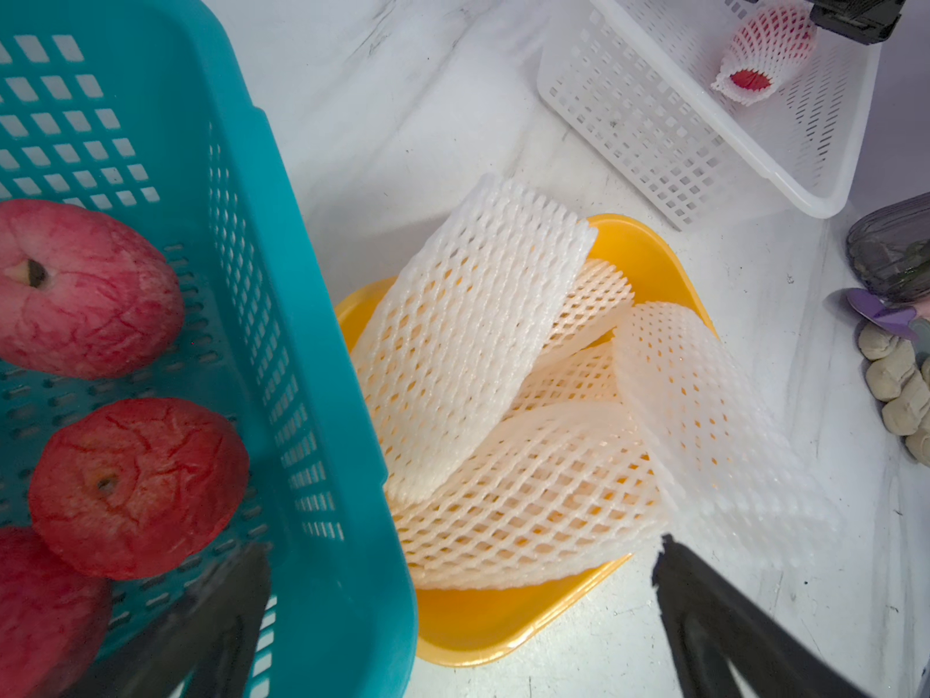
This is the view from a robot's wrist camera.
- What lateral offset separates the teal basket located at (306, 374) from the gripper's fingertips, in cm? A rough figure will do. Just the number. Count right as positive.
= -5
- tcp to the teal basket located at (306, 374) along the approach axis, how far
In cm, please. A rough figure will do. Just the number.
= 5
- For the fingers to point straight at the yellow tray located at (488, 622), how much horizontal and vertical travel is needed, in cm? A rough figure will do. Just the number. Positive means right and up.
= (+1, -9)
